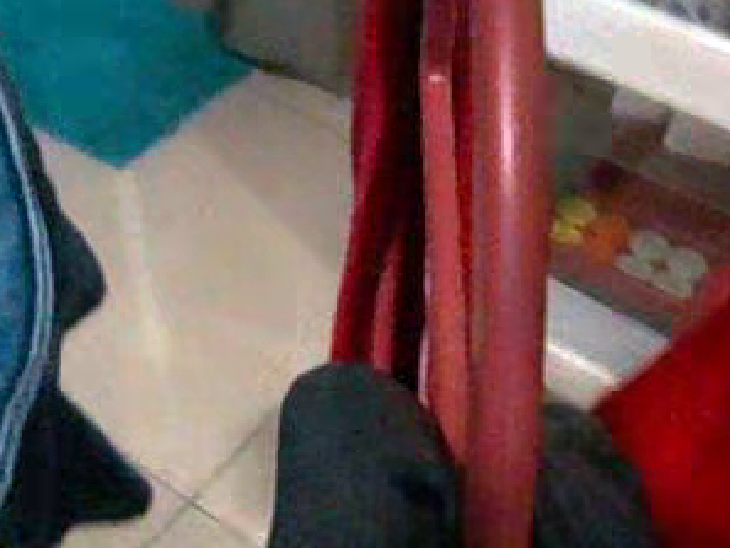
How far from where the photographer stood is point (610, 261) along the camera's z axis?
102.0cm

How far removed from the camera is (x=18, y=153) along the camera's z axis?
7.89 inches

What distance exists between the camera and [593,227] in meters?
1.035

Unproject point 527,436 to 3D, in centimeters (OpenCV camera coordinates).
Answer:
(1.1, 1.1, 6.4)

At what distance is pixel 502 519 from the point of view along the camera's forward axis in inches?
2.53

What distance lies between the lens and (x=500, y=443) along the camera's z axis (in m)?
0.064

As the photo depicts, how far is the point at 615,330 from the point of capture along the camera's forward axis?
1034 mm

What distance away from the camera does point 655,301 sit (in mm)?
1006

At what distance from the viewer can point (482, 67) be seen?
0.063 m

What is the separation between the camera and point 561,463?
7.3 centimetres
